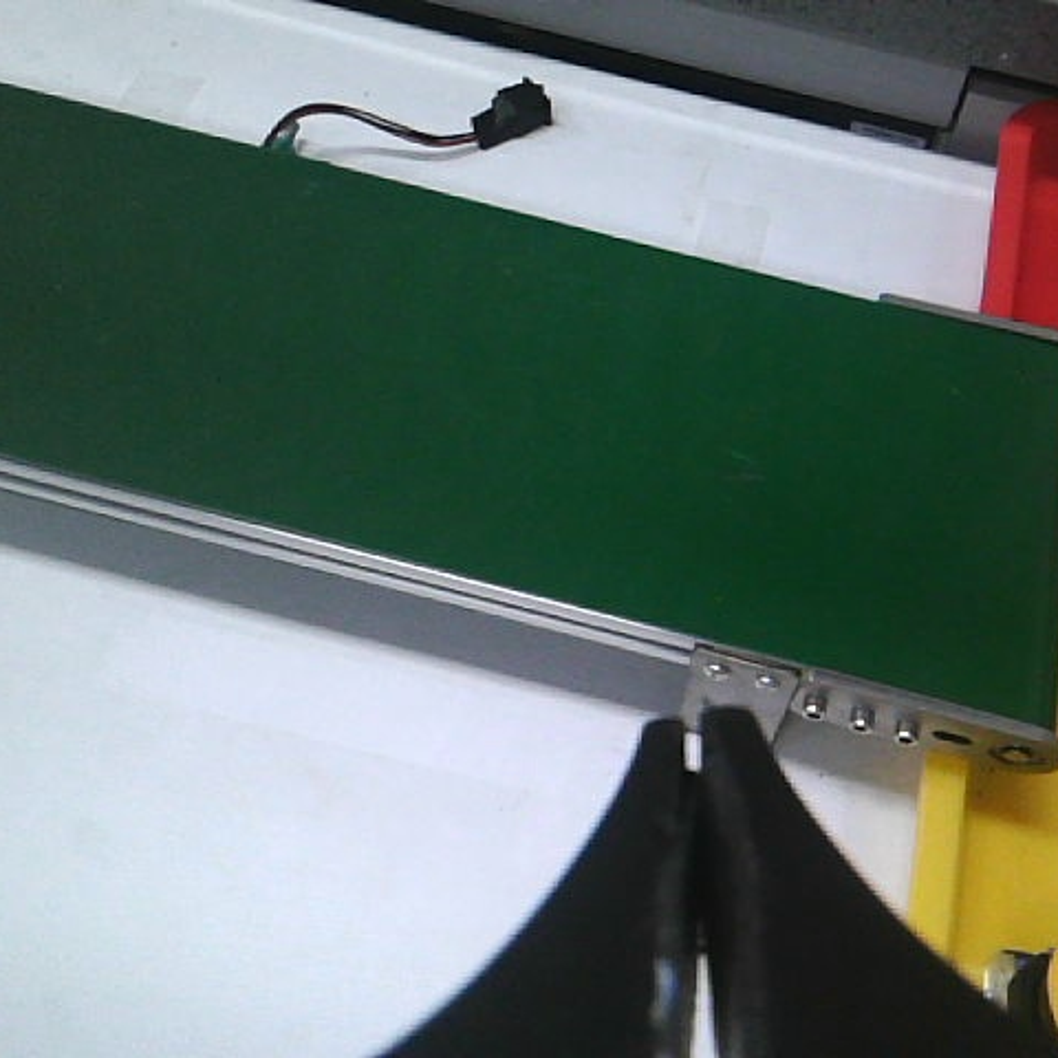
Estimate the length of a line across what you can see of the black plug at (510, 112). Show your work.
Physical size ≈ 3.9 cm
Endpoints: (474, 129), (546, 97)
Size in pixels = √((546 − 474)² + (129 − 97)²) = 79 px
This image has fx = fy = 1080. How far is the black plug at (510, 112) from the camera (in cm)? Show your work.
Distance from the camera = focal length × physical size / size in pixels = 1080 × 3.9 / 79 = 53.3 cm
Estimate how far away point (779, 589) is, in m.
0.336
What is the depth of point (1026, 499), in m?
0.361
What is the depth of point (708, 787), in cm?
9.5
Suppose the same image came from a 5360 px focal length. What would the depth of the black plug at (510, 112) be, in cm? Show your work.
Distance from the camera = focal length × physical size / size in pixels = 5360 × 3.9 / 79 = 264.6 cm
